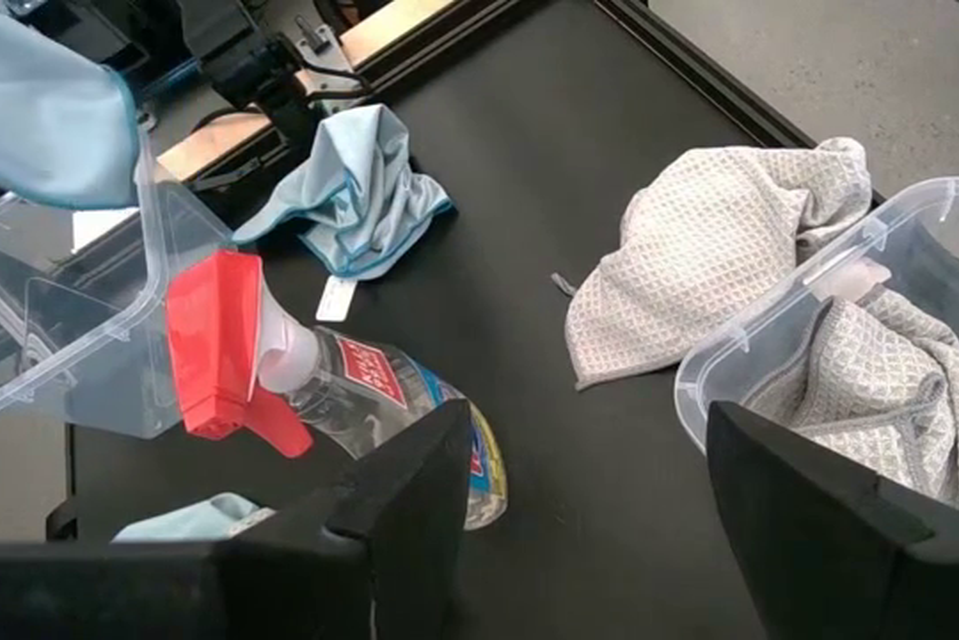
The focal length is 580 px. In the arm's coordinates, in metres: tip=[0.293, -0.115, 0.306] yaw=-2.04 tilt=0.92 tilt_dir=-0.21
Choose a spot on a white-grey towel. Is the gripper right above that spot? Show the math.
White-grey towel: pixel (894, 384)
Going straight down, the gripper lands at: (712, 579)
Offset right in the image ≈ 0.104 m
Offset up in the image ≈ 0.073 m
Image right, in the arm's axes = (cos(yaw), sin(yaw)) = (cos(-2.04), sin(-2.04)) = (-0.452, -0.892)
Image up, in the arm's axes = (-sin(yaw), cos(yaw)) = (0.892, -0.452)
Move = offset right × image right + offset up × image up = 0.104 × (-0.452, -0.892) + 0.073 × (0.892, -0.452) = (0.018, -0.126) m
Goal = tip + move = (0.293, -0.115) + (0.018, -0.126) = (0.311, -0.241) m
Distance to move = √(0.018² + (-0.126)²) = 0.127 m
Lined up (within 0.02 m)? 0.127 ≥ 0.02, so no
